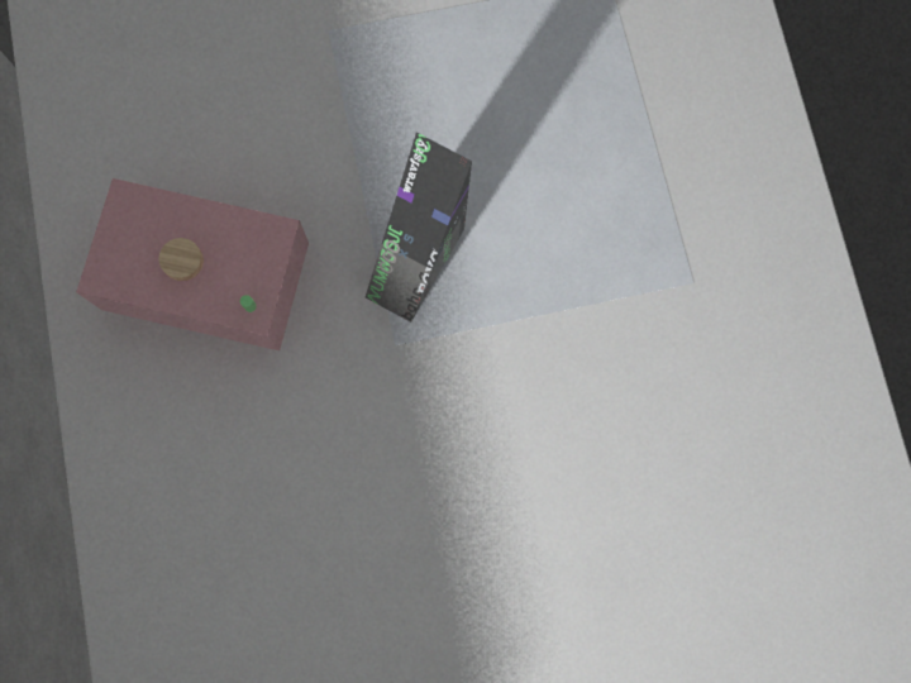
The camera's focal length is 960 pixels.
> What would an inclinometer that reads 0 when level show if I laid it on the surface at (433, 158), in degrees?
58
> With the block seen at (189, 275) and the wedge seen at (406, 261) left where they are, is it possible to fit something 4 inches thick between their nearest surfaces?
no
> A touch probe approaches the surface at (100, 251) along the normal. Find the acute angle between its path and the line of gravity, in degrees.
0
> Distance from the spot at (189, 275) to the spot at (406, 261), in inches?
6
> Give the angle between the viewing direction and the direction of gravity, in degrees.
12
